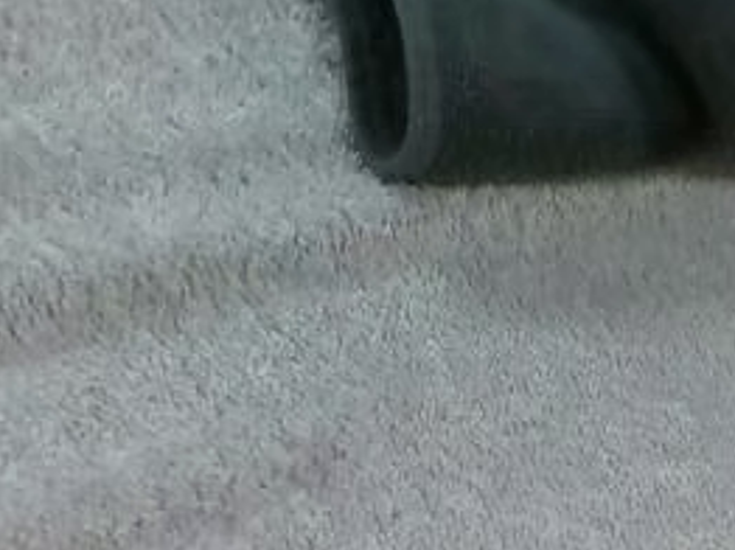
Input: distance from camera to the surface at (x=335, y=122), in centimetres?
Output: Close to 39.0 cm.
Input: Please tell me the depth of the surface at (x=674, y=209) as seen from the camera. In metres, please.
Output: Estimated at 0.424 m.
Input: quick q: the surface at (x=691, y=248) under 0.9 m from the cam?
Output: Yes.
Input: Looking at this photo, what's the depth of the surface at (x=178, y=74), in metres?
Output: The depth is 0.378 m.
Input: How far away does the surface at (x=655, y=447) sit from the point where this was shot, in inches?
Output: It's 15.7 in away.
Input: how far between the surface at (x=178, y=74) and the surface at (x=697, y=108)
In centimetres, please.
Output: ~13.4 cm
